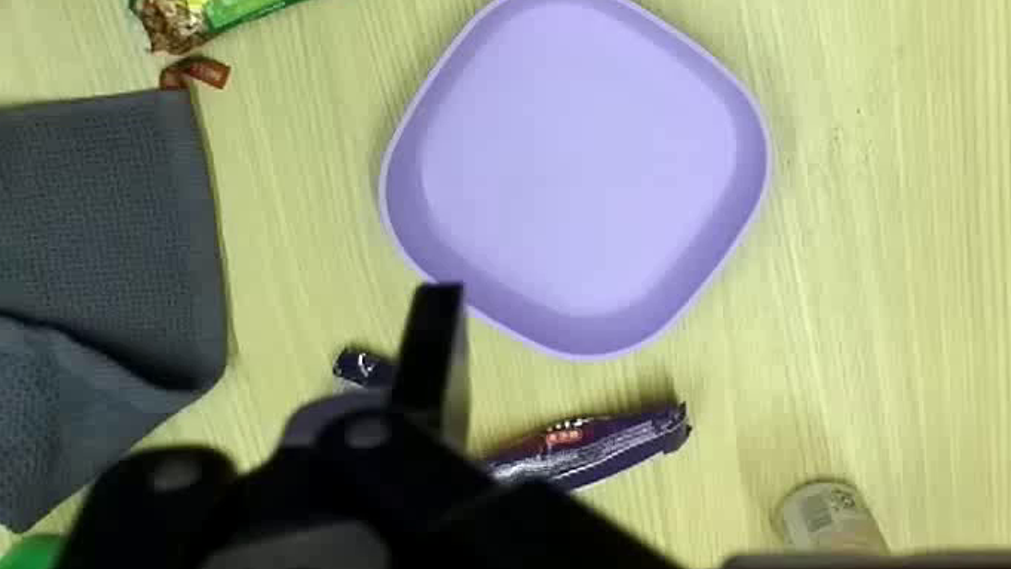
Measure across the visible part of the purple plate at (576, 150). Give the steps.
Real size ≈ 18.8 cm
Opposite edges: (432, 68), (715, 271)
Size in the image = sqrt((715 - 432)^2 + (271 - 68)^2) = 348 px
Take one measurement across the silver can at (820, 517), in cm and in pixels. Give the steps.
Real size ≈ 5.7 cm
Opposite edges: (774, 517), (873, 517)
Size in the image = 873 - 774 = 99 px
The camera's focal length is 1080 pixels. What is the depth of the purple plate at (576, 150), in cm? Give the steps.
Distance = focal length * real size / size in the image = 1080 * 18.8 / 348 = 58.3 cm
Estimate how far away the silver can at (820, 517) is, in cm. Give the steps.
Distance = focal length * real size / size in the image = 1080 * 5.7 / 99 = 62.2 cm
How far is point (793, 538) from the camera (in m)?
0.619
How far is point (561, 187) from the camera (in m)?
0.594
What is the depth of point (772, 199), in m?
0.598
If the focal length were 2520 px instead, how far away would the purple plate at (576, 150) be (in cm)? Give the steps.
Distance = focal length * real size / size in the image = 2520 * 18.8 / 348 = 136.1 cm
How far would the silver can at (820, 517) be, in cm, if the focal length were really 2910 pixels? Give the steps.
Distance = focal length * real size / size in the image = 2910 * 5.7 / 99 = 167.5 cm
